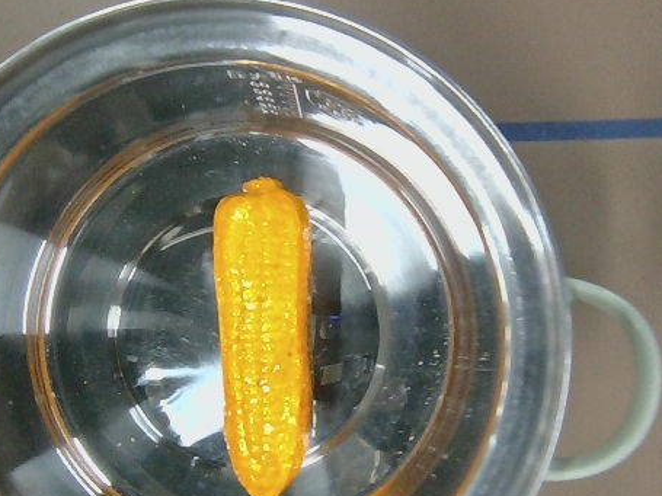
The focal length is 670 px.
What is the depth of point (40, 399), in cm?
29.3
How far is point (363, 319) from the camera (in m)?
0.32
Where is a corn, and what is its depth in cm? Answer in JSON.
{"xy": [259, 223], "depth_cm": 27.3}
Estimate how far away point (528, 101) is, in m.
0.35
